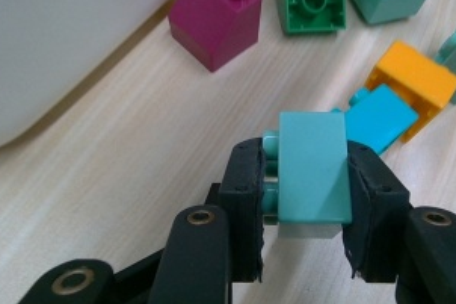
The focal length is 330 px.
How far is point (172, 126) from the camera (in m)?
0.146
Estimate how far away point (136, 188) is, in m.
0.133
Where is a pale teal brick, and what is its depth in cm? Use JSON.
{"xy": [313, 174], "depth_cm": 9.3}
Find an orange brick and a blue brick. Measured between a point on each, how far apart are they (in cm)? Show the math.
Orange brick: at (412, 83), depth ≈ 13.0 cm
Blue brick: at (379, 117), depth ≈ 12.2 cm
Gap in the image plane ≈ 2.1 cm
Depth gap = 13.0 - 12.2 = 0.8 cm
Distance = √(gap in the image plane² + depth gap²) = √(2.1² + 0.8²) = 2.2 cm
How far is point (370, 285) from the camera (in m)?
0.127
